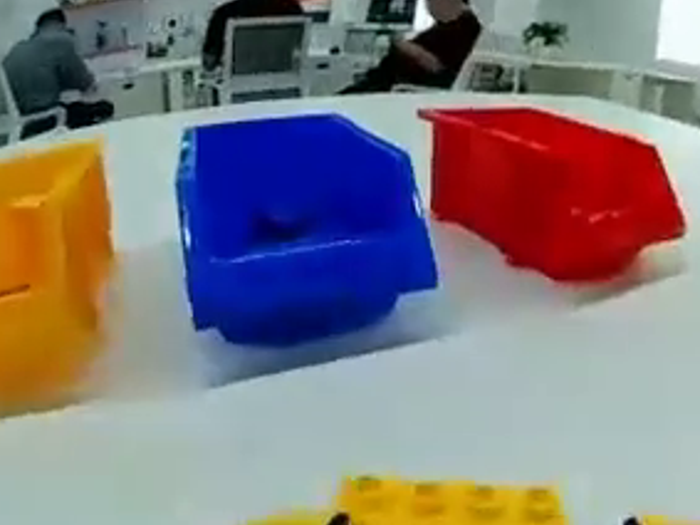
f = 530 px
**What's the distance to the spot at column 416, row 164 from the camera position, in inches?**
21.4

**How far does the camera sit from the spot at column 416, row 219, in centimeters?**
24.7

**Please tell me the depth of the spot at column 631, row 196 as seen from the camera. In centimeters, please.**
32.6

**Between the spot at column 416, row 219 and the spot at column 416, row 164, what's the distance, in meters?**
0.309

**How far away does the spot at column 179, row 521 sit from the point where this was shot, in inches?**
6.1

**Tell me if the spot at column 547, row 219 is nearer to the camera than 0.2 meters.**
No

